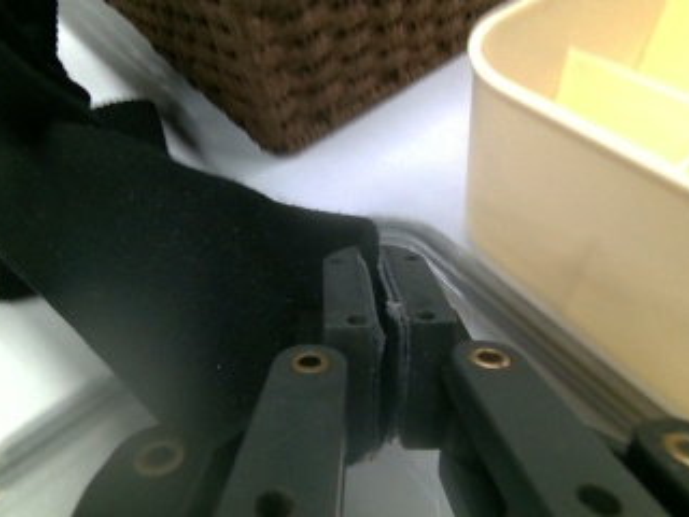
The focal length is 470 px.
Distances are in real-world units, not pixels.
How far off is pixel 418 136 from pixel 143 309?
15.6 centimetres

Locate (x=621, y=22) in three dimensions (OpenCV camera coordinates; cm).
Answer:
(10.4, -8.9, 17.8)

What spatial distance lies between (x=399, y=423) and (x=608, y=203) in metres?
0.074

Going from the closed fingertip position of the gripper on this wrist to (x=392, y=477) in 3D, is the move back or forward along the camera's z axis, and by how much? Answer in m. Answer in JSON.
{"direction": "forward", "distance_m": 0.023}

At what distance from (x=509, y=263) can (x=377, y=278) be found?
3.20 inches

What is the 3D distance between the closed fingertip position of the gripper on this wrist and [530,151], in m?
0.056

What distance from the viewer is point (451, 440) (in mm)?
75

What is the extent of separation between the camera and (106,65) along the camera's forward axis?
0.953ft

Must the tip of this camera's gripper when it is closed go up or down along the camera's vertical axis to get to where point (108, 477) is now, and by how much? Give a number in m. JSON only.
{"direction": "down", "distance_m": 0.018}

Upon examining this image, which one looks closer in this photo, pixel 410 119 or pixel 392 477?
pixel 392 477

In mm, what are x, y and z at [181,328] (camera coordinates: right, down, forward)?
(-36, 16, 103)

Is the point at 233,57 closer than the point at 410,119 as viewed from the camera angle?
Yes

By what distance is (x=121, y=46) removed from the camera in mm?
302

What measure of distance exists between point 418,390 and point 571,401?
8.9 cm

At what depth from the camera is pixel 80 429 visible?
149 mm

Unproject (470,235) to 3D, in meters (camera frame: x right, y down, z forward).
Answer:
(0.048, -0.009, 0.180)

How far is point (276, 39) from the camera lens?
0.179 m

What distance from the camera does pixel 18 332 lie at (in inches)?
6.93

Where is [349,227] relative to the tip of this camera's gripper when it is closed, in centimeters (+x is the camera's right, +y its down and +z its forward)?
(-0.4, -1.4, 0.2)

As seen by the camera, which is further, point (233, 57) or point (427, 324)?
point (233, 57)

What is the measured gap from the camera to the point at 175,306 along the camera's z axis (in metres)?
0.107

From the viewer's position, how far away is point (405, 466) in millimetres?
137

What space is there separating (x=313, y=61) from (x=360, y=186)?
0.056 m

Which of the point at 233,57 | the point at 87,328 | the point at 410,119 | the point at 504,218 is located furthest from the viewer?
the point at 410,119

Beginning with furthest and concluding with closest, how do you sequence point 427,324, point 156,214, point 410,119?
point 410,119 > point 156,214 > point 427,324

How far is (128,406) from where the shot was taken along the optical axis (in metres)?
0.153

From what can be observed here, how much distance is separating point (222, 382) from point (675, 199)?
10.0 centimetres
